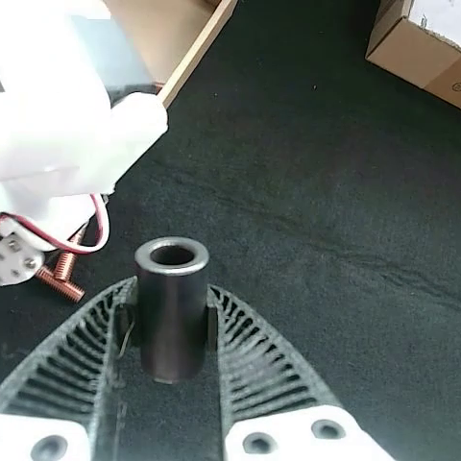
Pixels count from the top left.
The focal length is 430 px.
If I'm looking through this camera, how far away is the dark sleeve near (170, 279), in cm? 11
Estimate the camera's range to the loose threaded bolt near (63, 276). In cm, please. 28
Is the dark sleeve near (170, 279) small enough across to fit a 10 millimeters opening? No
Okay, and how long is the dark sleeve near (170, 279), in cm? 4
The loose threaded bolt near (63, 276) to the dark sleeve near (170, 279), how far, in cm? 19
